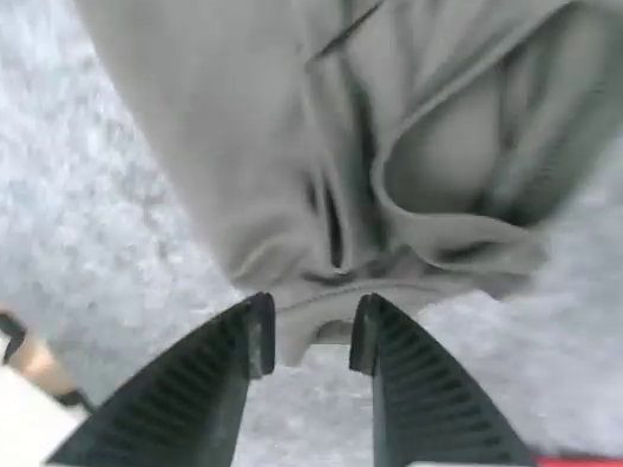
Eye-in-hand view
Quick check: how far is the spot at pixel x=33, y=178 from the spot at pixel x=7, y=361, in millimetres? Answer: 98 mm
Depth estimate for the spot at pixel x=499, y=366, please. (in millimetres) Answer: 265 mm
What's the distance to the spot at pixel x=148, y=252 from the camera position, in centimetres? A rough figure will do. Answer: 24 cm
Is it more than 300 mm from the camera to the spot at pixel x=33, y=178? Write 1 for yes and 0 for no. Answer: 0
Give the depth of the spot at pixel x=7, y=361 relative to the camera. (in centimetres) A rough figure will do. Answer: 26 cm
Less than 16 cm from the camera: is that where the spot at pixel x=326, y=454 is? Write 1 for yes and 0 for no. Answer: 0
